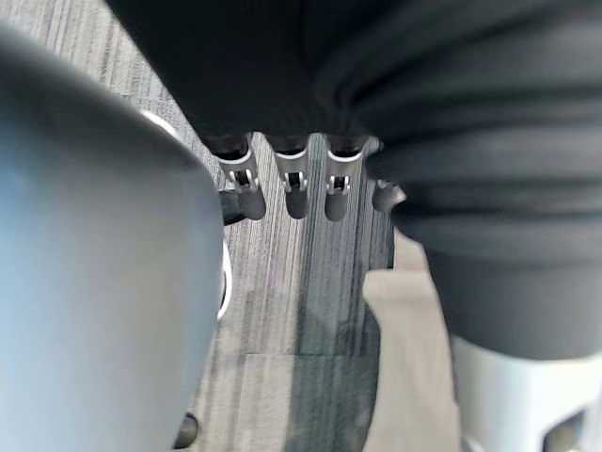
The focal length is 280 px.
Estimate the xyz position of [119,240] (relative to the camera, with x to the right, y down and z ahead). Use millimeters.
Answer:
(-71, 2, 108)

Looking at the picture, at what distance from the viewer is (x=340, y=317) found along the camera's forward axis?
1.895 feet

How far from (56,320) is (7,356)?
1.5 centimetres

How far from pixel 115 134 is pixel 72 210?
0.03m

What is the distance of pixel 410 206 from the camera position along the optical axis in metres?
0.06

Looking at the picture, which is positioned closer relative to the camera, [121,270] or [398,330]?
[121,270]

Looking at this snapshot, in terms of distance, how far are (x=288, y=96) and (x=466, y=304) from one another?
0.07m

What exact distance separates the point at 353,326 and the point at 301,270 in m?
0.16

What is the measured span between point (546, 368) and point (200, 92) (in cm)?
10.6

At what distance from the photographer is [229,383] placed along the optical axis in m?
0.53

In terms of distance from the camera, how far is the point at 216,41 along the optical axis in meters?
0.06

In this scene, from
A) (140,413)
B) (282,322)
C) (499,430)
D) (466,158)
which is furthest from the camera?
(282,322)

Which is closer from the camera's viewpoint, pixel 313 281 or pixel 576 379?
pixel 576 379

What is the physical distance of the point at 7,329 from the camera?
7.5 centimetres

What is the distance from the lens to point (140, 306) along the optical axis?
110mm

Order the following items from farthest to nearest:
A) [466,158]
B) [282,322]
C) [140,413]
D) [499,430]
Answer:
[282,322], [140,413], [499,430], [466,158]

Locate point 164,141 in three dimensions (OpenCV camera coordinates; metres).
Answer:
(-0.063, -0.040, 0.123)

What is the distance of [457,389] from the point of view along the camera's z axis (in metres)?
0.08

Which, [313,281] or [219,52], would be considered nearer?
[219,52]

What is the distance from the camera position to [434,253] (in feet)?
0.21

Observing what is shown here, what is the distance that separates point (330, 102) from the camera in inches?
2.86

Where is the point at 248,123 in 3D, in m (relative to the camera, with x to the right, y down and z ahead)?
(-0.019, -0.035, 0.089)

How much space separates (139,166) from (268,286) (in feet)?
1.48
